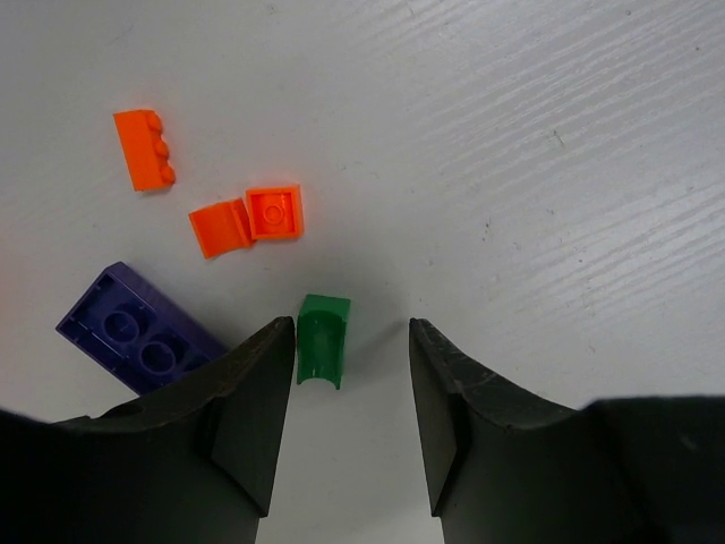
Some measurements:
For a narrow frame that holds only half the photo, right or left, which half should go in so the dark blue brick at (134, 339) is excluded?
right

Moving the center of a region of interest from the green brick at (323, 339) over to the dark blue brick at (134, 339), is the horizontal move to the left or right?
left

